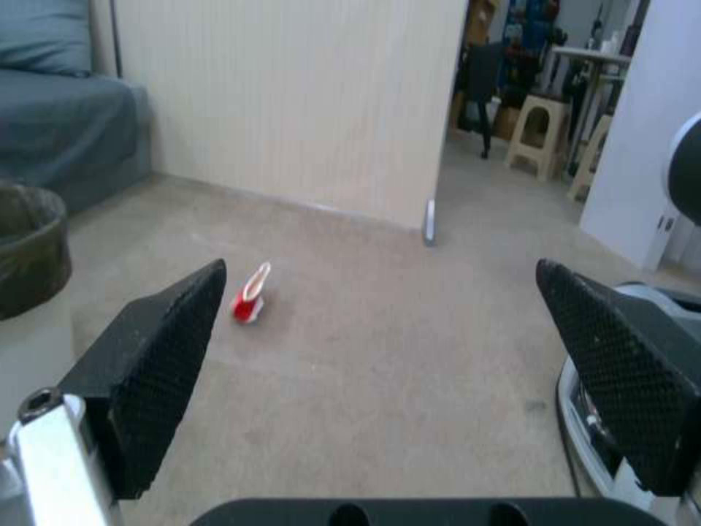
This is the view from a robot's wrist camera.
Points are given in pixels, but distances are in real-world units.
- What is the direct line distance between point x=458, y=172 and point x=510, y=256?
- 1.12 metres.
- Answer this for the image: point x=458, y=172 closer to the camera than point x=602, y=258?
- No.
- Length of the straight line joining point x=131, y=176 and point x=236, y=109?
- 0.48 metres.
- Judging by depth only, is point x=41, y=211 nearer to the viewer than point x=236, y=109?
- Yes.
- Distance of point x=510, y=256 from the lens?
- 1.48 metres.
